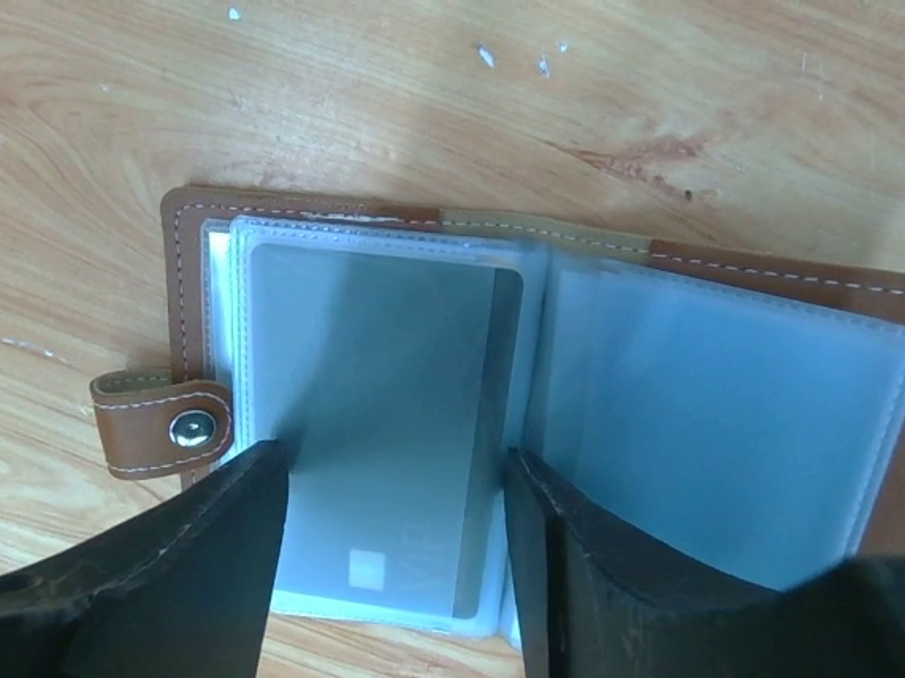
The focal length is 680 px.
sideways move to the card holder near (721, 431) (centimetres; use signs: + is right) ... +5.6
